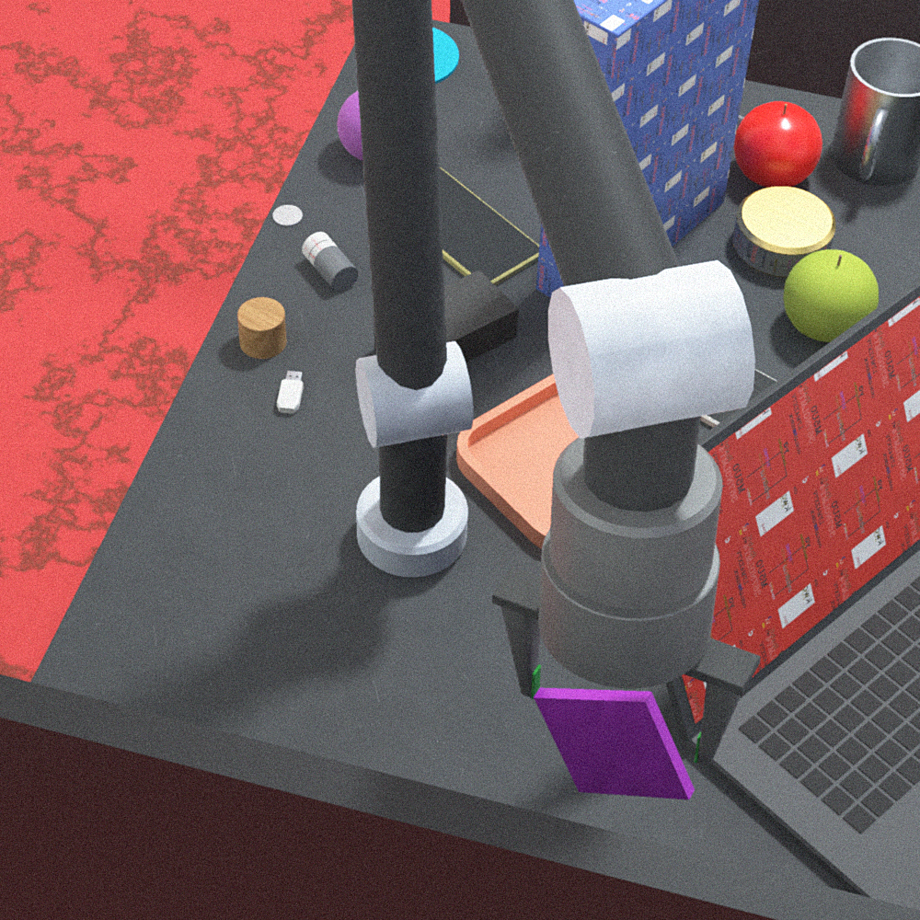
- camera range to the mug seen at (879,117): 1.68 meters
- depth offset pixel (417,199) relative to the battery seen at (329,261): -0.40 meters
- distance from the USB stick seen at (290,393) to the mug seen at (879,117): 0.57 meters
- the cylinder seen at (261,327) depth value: 1.57 meters
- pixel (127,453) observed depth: 2.52 meters
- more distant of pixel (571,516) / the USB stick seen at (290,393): The USB stick seen at (290,393)
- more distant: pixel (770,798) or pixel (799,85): Pixel (799,85)
